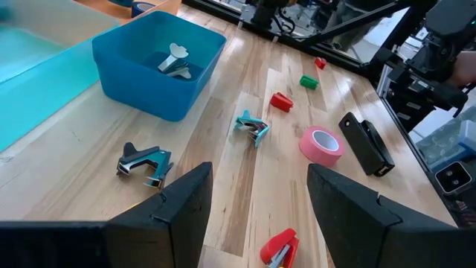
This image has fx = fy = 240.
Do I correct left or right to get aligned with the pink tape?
right
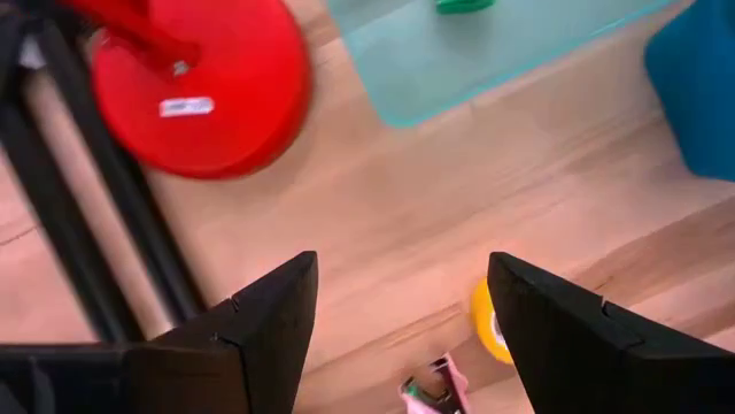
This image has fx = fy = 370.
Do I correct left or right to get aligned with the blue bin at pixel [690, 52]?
right
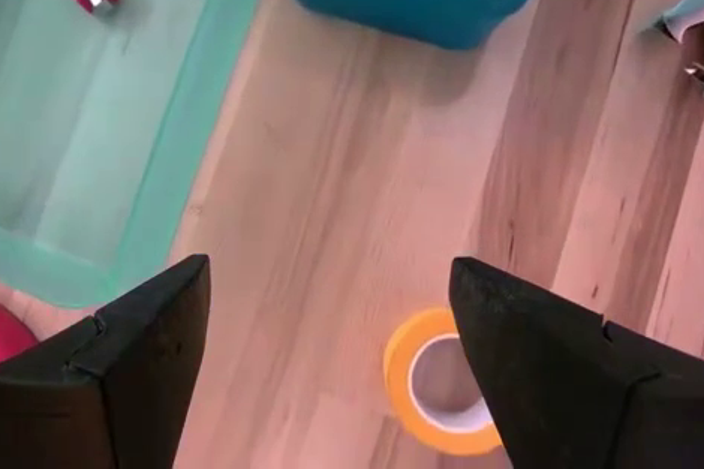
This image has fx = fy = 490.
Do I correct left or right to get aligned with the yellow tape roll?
right
